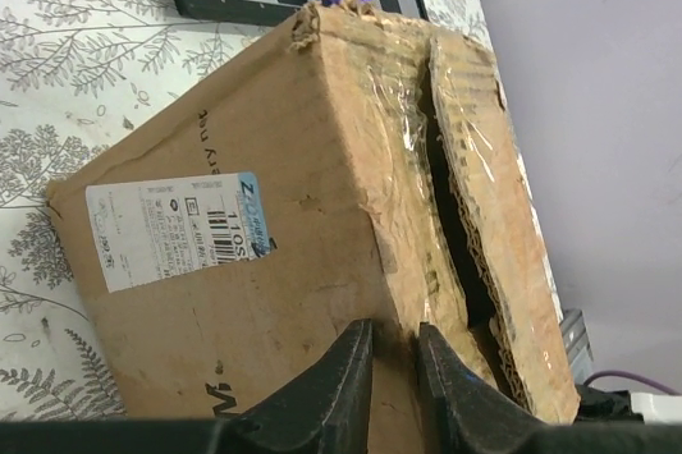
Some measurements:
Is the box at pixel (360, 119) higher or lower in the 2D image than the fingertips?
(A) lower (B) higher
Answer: (B)
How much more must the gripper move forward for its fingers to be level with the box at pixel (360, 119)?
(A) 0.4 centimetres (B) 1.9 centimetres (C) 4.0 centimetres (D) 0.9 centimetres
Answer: (C)
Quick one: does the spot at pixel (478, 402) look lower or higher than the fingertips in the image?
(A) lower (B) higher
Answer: (A)
